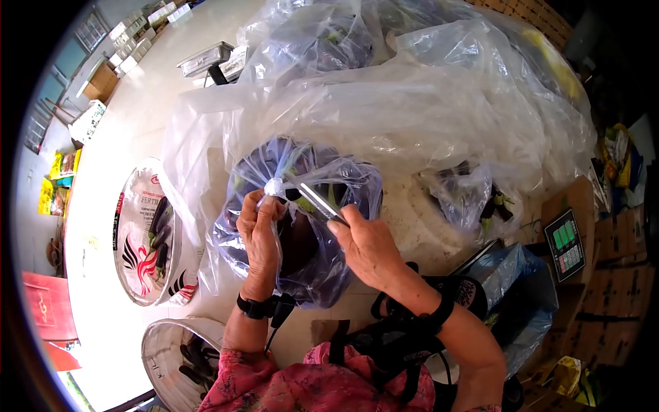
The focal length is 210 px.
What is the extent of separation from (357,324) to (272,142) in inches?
21.50

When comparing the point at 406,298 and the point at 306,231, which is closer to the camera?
the point at 406,298

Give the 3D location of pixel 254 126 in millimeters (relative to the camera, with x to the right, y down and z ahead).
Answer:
(-239, -245, 529)

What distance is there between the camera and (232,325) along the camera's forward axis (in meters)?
0.29

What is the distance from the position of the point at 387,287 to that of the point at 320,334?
1.351ft

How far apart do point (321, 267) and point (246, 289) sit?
0.464 feet

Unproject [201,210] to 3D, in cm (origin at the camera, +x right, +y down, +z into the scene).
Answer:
(-40.9, -0.8, 53.2)

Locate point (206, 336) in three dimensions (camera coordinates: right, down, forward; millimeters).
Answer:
(-398, 370, 460)

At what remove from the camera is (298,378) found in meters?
0.24

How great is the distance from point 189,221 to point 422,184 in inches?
30.27

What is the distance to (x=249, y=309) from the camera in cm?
29.9

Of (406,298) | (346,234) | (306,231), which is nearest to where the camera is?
(406,298)

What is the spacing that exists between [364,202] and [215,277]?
1.839 ft

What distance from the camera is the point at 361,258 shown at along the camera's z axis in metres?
0.24

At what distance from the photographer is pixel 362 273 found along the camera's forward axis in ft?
0.81

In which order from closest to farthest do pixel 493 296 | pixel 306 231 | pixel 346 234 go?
pixel 346 234, pixel 306 231, pixel 493 296

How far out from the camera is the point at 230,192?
0.47 metres

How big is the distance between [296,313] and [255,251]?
19.15 inches

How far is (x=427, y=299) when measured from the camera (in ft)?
0.74

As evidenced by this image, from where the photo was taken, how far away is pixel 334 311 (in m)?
0.70

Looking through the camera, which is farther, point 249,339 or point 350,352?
point 350,352

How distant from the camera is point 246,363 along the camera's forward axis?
0.845ft

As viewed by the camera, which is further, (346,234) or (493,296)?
(493,296)
